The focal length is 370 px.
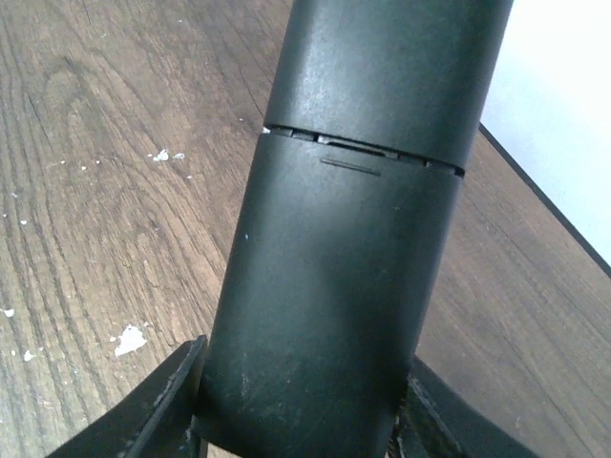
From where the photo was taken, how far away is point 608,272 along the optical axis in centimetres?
41.5

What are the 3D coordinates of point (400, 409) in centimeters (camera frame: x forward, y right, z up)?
(7.9, 2.1, -3.9)

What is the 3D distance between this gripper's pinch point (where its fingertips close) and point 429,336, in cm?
24.0

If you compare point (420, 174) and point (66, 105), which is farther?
point (66, 105)

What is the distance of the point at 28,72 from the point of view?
1.119 feet

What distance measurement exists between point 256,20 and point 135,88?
195 millimetres

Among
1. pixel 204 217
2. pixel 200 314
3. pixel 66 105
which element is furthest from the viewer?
pixel 66 105

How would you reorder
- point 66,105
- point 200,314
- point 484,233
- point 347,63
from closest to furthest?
point 347,63 → point 200,314 → point 66,105 → point 484,233

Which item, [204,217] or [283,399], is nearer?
[283,399]

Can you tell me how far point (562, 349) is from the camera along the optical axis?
332 millimetres

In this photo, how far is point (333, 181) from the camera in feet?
0.241

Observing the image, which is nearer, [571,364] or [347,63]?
[347,63]

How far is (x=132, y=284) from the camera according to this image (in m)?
0.268

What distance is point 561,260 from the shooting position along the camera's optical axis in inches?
15.31

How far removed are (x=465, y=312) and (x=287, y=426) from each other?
0.960ft

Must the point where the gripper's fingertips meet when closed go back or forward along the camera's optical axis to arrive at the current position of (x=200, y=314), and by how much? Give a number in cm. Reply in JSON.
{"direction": "forward", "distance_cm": 17.4}

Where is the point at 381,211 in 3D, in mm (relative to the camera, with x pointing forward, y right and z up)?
(73, 15, 3)

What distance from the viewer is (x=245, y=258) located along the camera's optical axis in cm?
7.8

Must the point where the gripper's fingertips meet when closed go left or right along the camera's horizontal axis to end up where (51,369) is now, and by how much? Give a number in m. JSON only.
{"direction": "left", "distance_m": 0.159}

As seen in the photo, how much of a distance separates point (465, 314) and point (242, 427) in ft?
0.968

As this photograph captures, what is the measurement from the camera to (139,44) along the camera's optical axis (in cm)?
39.6

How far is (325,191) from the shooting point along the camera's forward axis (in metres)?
0.073

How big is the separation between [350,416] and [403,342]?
1.8 cm

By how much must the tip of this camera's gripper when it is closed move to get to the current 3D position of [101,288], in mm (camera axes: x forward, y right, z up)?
(166, -144, -8)

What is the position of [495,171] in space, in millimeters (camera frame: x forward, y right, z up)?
(435, 225, 68)

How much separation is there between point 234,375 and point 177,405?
12 mm

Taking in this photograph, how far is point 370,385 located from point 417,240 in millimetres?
31
